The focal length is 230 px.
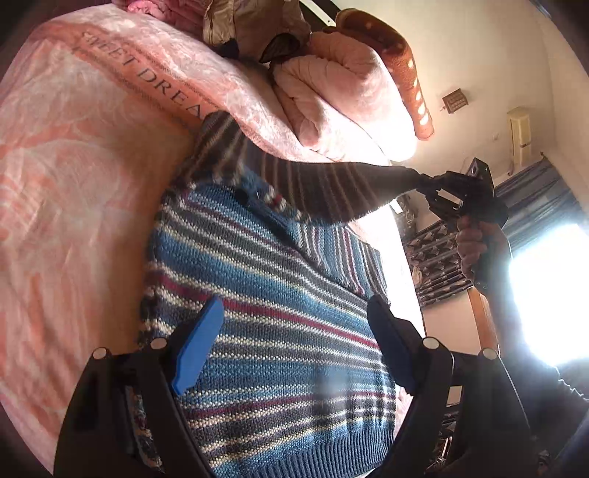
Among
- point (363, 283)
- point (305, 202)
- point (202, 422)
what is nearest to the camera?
point (202, 422)

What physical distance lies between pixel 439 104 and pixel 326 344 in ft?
7.386

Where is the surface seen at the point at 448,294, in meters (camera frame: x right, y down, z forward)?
(1.704, 0.602, 2.072)

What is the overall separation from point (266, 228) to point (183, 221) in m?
0.123

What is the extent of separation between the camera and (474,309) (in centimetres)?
185.6

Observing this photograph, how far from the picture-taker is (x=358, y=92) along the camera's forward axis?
1.582 feet

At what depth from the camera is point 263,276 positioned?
26.4 centimetres

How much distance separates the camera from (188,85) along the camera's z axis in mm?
312

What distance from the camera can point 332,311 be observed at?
1.143 feet

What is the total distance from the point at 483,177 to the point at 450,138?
2.241 meters

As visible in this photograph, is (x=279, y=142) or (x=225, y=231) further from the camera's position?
(x=279, y=142)

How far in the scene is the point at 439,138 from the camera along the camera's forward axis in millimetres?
1806

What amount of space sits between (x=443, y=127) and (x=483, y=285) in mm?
2213

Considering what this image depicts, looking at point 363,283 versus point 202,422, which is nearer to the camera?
point 202,422

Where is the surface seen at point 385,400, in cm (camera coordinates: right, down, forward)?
(17.7, 31.7, 34.1)

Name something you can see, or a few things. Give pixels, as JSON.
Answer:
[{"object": "bed", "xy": [74, 184]}]

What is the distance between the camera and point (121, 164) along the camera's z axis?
175 mm

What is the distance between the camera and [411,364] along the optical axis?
70 millimetres
